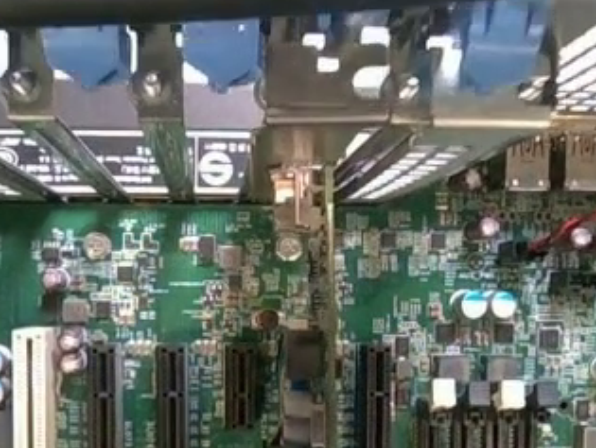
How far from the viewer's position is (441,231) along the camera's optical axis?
238 mm

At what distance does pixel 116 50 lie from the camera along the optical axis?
0.357 ft

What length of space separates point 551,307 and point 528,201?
0.034m

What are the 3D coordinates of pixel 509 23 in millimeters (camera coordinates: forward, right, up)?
(112, 30, 28)

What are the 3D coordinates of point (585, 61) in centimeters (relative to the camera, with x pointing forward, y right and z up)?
(16.1, 5.8, 3.3)

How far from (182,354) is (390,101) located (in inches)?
4.84

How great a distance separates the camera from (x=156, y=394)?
222 millimetres

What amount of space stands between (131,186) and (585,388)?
15.5 centimetres

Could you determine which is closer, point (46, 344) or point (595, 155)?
point (46, 344)

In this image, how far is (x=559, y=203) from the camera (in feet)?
0.788

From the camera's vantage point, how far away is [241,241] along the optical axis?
0.231 meters

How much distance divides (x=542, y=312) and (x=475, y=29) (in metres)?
0.148

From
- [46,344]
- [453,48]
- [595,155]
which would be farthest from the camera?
[595,155]

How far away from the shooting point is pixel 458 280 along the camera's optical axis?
0.237m

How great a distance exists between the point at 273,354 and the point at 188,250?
0.136 feet

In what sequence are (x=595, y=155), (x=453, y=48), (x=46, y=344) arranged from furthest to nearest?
1. (x=595, y=155)
2. (x=46, y=344)
3. (x=453, y=48)

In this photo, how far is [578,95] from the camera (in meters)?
0.189

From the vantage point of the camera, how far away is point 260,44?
0.114m

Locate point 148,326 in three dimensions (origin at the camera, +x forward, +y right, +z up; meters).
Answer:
(0.225, -0.046, -0.031)

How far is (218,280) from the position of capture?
0.229 metres

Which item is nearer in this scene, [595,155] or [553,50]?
[553,50]

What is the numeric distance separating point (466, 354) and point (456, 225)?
0.040 m

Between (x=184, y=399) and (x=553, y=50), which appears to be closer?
(x=553, y=50)
